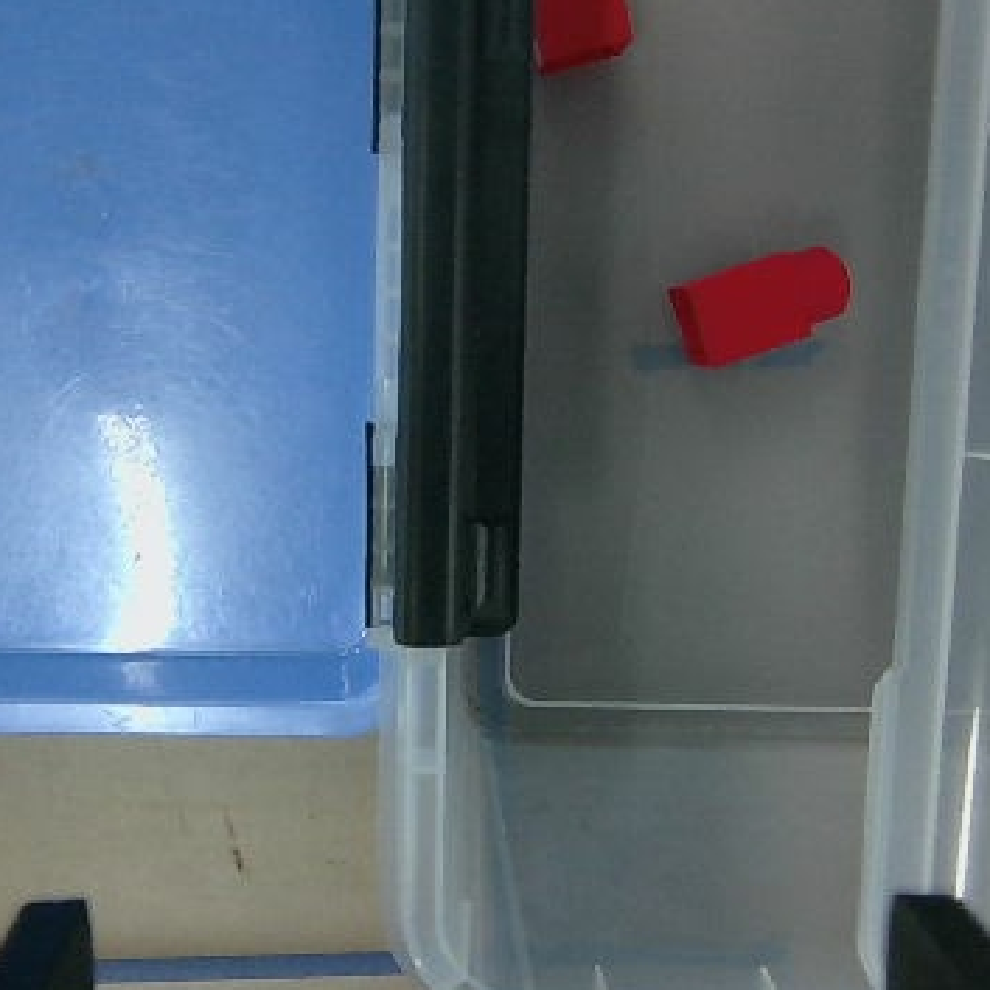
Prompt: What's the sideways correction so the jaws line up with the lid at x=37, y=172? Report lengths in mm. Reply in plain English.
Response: Probably 147 millimeters left.

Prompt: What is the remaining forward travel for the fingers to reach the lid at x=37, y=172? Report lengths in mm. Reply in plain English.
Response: 338 millimeters or so.

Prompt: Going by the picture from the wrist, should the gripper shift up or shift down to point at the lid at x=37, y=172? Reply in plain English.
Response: Up in the wrist-cam view.

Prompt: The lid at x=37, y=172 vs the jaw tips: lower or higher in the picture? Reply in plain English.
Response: The lid at x=37, y=172 is higher in the picture.

